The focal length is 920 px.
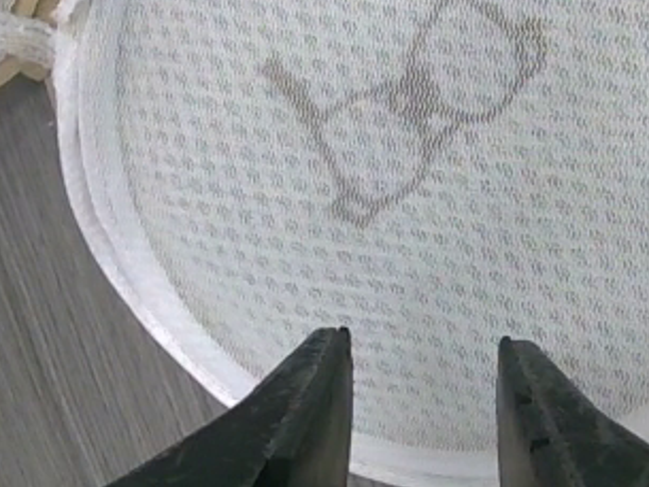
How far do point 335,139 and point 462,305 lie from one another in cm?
4.3

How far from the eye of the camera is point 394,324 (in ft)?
0.642

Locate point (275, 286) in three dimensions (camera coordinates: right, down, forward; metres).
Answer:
(-0.010, 0.009, 0.203)

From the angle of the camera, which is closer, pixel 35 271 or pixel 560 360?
pixel 560 360

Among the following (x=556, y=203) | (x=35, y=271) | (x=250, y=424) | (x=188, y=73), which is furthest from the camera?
(x=35, y=271)

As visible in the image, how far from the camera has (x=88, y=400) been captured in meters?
0.244

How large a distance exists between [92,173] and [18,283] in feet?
0.178

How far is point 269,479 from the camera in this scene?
3.38 inches

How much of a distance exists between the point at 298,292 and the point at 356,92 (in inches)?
1.80

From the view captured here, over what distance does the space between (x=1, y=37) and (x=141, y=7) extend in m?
0.028

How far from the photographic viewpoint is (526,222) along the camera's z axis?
0.177 m

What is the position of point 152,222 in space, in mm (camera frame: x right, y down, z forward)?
(-37, -5, 206)

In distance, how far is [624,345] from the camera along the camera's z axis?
0.176 metres

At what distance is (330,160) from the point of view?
19.0 cm

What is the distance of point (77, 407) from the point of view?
0.246 meters

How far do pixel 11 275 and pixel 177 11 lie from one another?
9.0 centimetres

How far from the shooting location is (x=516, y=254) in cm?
18.0

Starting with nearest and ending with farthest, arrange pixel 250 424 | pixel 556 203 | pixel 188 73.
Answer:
pixel 250 424 → pixel 556 203 → pixel 188 73

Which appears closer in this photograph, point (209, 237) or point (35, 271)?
point (209, 237)

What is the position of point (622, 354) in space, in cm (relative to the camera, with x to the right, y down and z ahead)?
(5.9, 2.2, 17.6)

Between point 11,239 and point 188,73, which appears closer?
point 188,73

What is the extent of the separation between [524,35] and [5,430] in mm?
176

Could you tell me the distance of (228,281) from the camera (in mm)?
207
